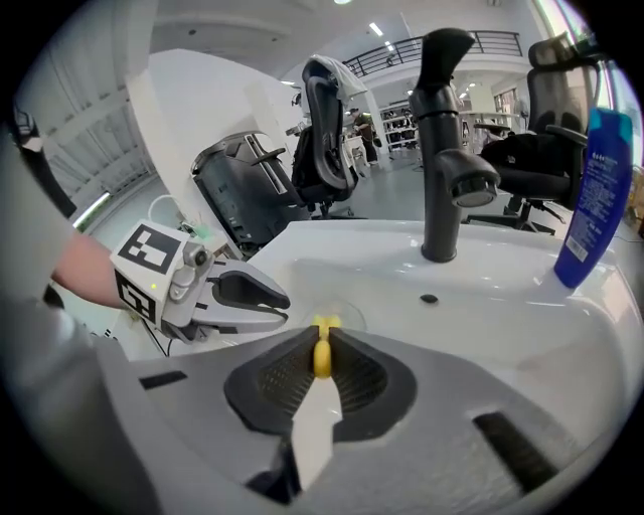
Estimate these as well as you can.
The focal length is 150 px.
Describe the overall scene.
A gripper holds a small yellow object over a white sink with a dark faucet, while a second gripper reaches in from the left. A blue bottle stands on the right side of the sink. Behind it is a bright indoor space with office chairs and a railing on an upper level.
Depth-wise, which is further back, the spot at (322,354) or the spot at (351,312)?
The spot at (351,312)
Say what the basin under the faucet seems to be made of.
Glossy white ceramic
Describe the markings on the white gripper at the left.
Black-and-white square fiducial markers
